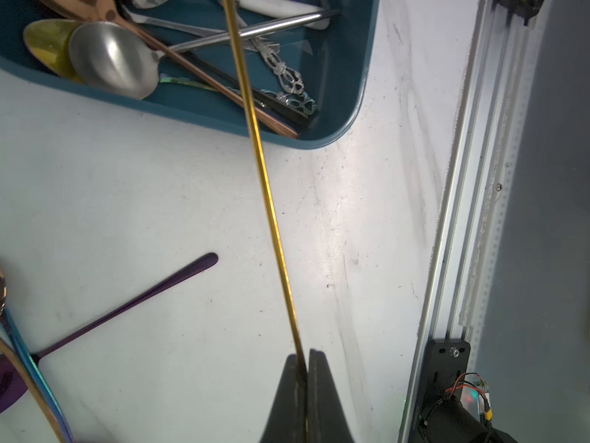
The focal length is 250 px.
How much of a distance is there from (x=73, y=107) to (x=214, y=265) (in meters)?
0.155

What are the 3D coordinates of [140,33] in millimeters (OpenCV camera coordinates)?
(-111, -127, 183)

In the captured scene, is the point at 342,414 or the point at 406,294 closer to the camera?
the point at 342,414

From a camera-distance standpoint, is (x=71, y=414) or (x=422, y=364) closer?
(x=71, y=414)

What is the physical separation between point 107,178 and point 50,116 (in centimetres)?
5.2

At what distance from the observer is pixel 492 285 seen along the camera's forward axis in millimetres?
354

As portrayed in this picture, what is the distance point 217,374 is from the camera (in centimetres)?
24.9

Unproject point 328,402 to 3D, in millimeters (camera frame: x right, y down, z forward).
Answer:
(9, 45, 66)

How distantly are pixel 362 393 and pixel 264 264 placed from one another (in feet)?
0.672

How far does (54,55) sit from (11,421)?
0.847 ft

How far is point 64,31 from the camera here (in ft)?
0.523

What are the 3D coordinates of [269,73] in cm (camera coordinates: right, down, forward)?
(-2.2, -12.4, 22.3)

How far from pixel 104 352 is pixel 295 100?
0.875ft

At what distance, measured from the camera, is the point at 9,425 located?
0.202 metres

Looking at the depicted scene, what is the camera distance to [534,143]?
1.125ft

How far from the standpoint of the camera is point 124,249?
0.212m

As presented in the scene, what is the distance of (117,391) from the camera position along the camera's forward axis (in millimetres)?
223

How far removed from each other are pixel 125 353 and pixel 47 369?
0.054 metres

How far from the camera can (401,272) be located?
30.3 centimetres

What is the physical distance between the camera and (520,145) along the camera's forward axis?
0.336m

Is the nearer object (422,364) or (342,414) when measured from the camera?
(342,414)

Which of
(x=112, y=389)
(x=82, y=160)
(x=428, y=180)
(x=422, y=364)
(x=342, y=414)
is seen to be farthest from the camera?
(x=422, y=364)

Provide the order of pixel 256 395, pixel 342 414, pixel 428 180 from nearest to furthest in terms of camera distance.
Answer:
1. pixel 342 414
2. pixel 256 395
3. pixel 428 180
